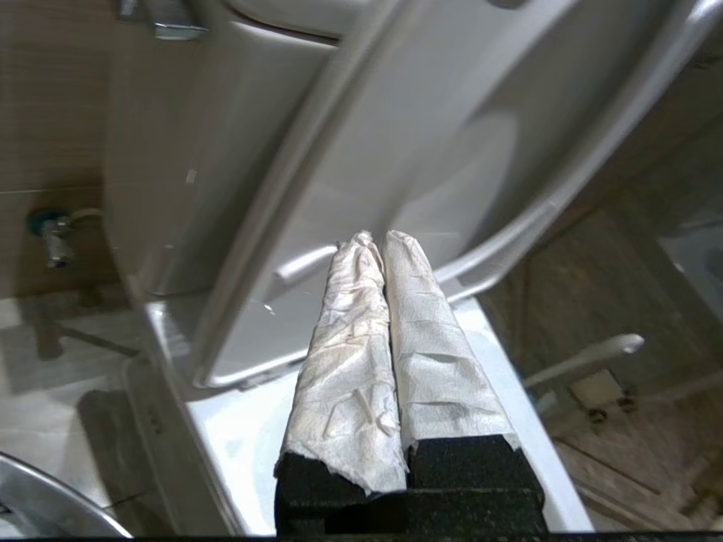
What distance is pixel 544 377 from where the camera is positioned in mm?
951

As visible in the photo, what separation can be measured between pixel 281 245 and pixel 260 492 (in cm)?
24.0

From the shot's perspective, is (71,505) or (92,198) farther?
(92,198)

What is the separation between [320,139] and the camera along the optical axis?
0.249 m

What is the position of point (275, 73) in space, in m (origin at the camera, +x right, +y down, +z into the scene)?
(-0.042, -0.096, 0.237)

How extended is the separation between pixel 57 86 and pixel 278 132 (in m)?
0.362

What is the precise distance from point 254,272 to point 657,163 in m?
1.176

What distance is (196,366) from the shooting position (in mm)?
388

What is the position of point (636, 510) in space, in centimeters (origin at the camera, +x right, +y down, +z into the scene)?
(63.1, 55.3, 114.6)

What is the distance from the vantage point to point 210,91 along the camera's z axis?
25.7cm

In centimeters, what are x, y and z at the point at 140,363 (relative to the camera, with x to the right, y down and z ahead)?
(-35.4, 15.0, 76.0)

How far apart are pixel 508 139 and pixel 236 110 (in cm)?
25.1

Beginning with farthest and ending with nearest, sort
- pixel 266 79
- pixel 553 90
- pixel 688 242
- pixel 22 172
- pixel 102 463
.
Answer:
pixel 688 242 → pixel 102 463 → pixel 22 172 → pixel 553 90 → pixel 266 79

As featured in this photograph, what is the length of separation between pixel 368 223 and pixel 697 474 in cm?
143.3

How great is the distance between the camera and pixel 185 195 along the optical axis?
1.025 ft

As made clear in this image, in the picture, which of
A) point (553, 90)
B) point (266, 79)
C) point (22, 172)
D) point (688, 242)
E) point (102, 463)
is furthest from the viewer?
point (688, 242)

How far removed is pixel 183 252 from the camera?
0.367 meters

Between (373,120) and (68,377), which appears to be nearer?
(373,120)

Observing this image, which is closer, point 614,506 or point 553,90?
point 553,90

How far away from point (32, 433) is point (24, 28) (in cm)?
56.7

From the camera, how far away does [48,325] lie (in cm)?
77.9

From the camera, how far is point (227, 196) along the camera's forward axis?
31.0cm

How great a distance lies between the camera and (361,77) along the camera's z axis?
0.229m
